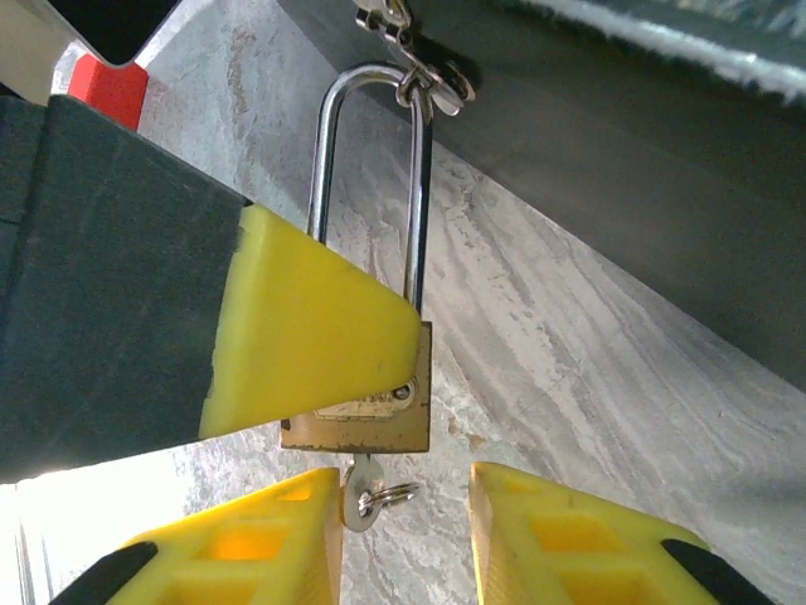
Which is horizontally closer to the right edge of the image, the red block located at (107, 88) or the small silvery key located at (365, 485)?
Answer: The small silvery key
If something is placed just right of the red block located at (107, 88) in the picture, is it on the side of the red block located at (107, 88) that faces the small silvery key located at (365, 485)?
Answer: Yes
